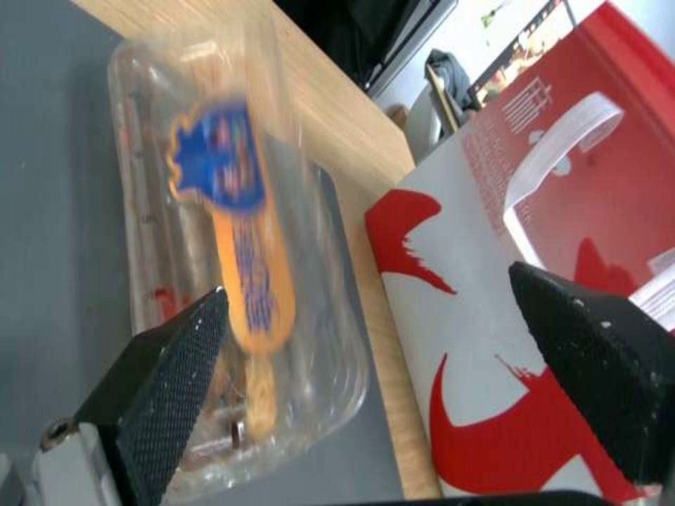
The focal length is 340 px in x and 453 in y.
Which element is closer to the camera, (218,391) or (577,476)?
(218,391)

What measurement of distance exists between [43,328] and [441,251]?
1.038 ft

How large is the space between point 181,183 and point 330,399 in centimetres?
16.4

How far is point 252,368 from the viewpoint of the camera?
0.204 metres

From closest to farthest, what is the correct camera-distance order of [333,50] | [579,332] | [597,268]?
[579,332] → [597,268] → [333,50]

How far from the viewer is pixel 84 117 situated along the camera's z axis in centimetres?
21.1

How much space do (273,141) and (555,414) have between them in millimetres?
320

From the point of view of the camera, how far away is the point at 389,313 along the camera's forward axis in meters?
0.402

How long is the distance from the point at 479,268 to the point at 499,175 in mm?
70

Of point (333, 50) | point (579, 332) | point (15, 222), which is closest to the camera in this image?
point (579, 332)

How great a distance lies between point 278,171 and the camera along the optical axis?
34.7 centimetres

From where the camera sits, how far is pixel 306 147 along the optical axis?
410 mm

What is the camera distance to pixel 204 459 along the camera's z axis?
0.176m

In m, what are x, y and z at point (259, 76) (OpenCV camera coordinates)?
(-0.091, -0.156, 0.394)

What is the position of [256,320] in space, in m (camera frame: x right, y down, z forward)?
(-0.051, 0.030, 0.213)

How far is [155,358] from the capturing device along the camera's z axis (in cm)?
8.0

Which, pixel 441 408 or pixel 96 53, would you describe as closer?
pixel 96 53

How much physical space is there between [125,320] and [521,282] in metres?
0.190

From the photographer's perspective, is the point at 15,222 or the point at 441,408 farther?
the point at 441,408

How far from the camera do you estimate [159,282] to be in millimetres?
202

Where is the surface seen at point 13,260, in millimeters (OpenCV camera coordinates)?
(-151, 1, 157)

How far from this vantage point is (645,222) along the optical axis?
0.788 ft

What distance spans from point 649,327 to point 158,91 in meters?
0.304
